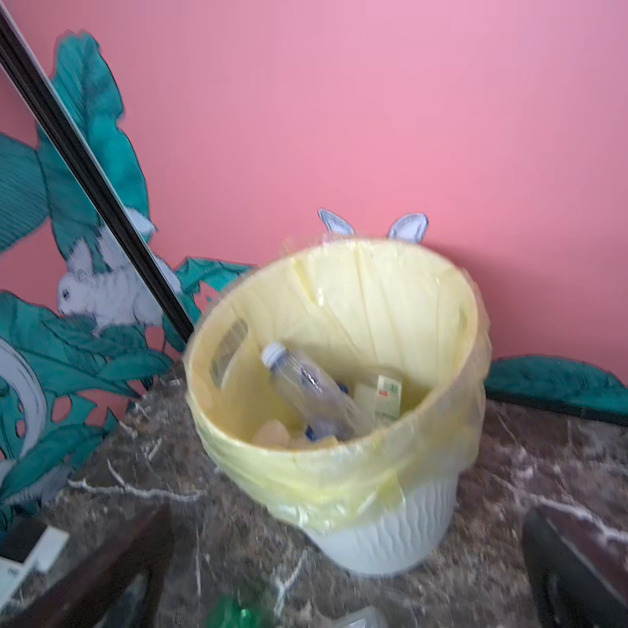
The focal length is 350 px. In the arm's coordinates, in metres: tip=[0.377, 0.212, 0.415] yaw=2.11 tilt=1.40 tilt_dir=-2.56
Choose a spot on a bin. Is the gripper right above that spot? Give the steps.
Bin: pixel (372, 304)
Where the gripper would land: below the picture
Gap right in the picture ≈ 0.004 m
Gap up in the picture ≈ 0.331 m
Picture right, in the arm's axes = (cos(yaw), sin(yaw)) = (cos(2.11), sin(2.11)) = (-0.513, 0.858)
Picture up, in the arm's axes = (-sin(yaw), cos(yaw)) = (-0.858, -0.513)
Move = gap right * picture right + gap up * picture up = 0.004 * (-0.513, 0.858) + 0.331 * (-0.858, -0.513) = (-0.286, -0.166) m
New position = tip + move = (0.377, 0.212) + (-0.286, -0.166) = (0.091, 0.046) m
Distance to move = sqrt((-0.286)^2 + (-0.166)^2) = 0.331 m
Lined up (within 0.02 m)? 0.331 >= 0.02, so no
